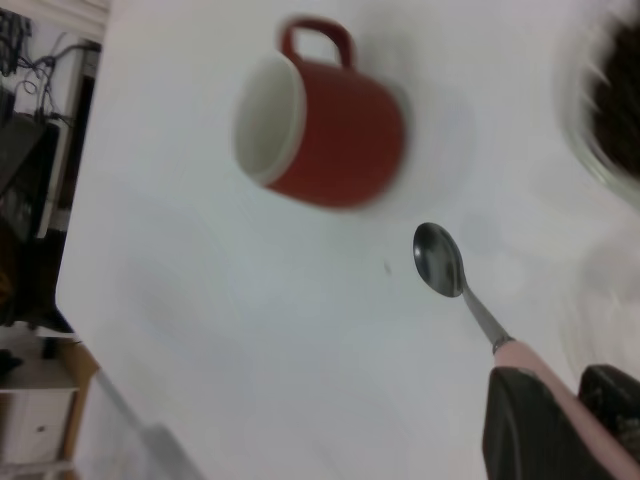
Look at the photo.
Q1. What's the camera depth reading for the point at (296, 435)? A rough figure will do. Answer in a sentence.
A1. The z-distance from the camera to the point at (296, 435) is 18 in.

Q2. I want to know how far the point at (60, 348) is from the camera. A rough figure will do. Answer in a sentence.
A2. The camera sees the point at (60, 348) at a depth of 128 in.

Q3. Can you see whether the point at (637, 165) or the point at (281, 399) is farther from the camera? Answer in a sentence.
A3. From the camera's viewpoint, the farther of the point at (637, 165) and the point at (281, 399) is the point at (281, 399).

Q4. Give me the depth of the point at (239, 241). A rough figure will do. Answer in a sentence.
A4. Measured from the camera, the point at (239, 241) is 22 in away.

